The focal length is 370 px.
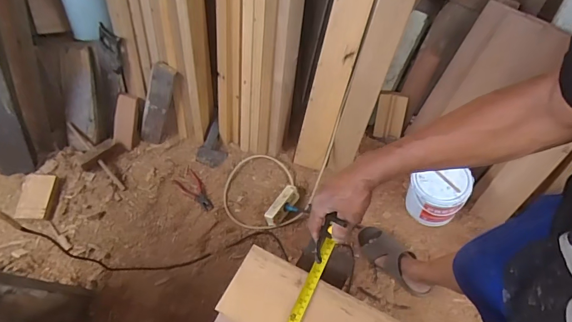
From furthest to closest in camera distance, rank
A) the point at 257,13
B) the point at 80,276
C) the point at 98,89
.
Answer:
1. the point at 98,89
2. the point at 80,276
3. the point at 257,13

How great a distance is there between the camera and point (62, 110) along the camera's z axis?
1413 mm

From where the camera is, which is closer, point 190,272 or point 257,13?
point 257,13

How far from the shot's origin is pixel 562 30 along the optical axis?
110.8 cm

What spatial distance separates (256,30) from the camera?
3.629 feet

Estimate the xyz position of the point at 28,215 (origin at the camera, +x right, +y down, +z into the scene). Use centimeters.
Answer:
(-89.5, 18.8, 129.1)

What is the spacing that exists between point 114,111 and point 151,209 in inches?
15.12

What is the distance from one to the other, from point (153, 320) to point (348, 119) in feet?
3.00

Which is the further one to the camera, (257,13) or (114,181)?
(114,181)

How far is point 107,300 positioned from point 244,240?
1.510 feet

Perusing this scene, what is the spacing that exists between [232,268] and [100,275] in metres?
0.42

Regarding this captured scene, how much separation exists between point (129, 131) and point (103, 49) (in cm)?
31.4

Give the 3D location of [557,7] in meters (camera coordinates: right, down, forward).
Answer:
(0.858, -0.485, 1.174)

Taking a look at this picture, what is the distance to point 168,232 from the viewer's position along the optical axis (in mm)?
1317

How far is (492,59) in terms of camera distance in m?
1.19

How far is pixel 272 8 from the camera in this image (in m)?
1.04

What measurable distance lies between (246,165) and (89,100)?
2.031 feet

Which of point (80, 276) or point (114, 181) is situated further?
point (114, 181)

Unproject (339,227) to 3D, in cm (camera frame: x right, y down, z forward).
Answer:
(7.7, 9.6, 53.6)

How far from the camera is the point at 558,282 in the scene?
0.46 m

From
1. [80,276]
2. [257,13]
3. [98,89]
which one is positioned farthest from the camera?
[98,89]

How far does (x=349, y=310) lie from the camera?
1.804ft

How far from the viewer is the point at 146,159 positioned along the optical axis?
1436 mm
